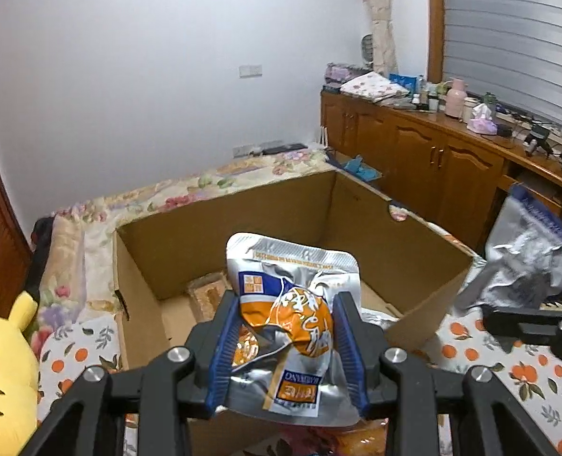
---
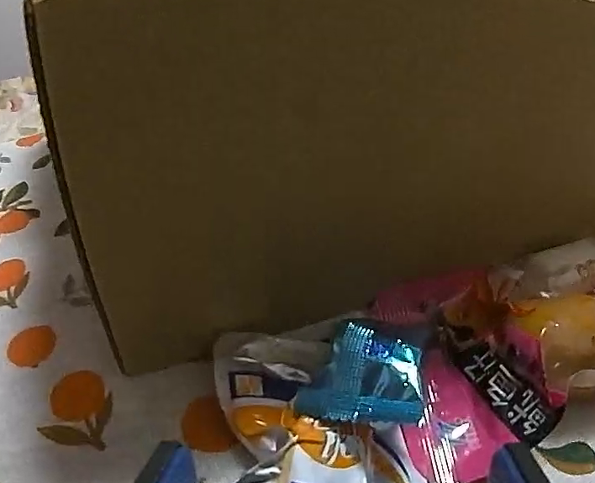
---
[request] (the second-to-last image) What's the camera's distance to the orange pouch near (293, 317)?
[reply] 0.111 m
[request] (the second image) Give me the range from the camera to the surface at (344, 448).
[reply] 0.130 m
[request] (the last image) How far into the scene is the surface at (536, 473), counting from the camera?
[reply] 0.091 m
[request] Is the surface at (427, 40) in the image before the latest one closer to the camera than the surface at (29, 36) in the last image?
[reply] No
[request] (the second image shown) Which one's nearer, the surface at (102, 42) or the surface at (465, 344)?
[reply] The surface at (102, 42)
